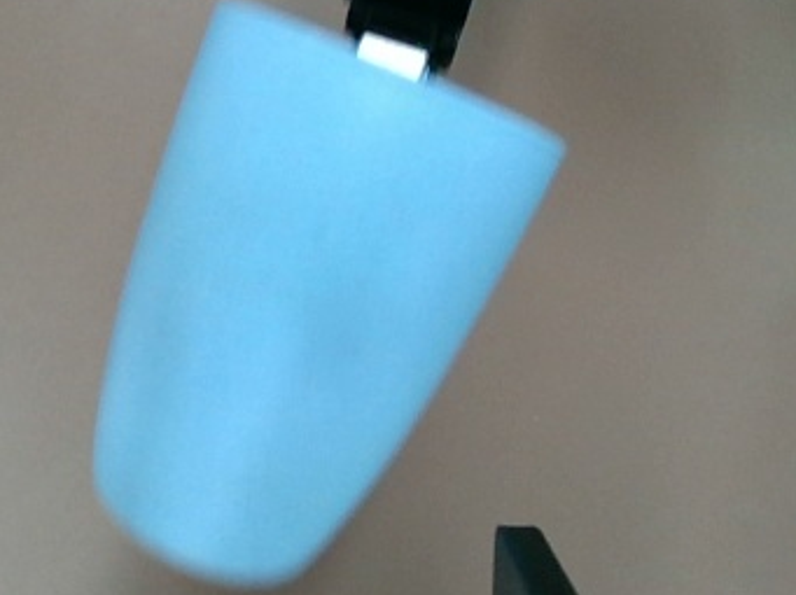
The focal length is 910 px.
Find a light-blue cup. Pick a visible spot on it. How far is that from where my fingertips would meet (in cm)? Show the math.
Where the fingertips would meet: at (230, 541), depth: about 16.4 cm
Light-blue cup: at (339, 213), depth: about 23.5 cm
Ahead = object depth - fingertip depth = 23.5 - 16.4 = 7.1 cm
Right of the fingertips: about 2.4 cm
Down from the fingertips: about -5.9 cm
Distance = sqrt(ahead^2 + right^2 + down^2) = sqrt(7.1^2 + 2.4^2 + (-5.9)^2) = 9.5 cm
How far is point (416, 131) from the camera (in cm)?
23.2
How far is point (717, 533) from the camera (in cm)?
57.9
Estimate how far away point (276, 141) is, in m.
0.24
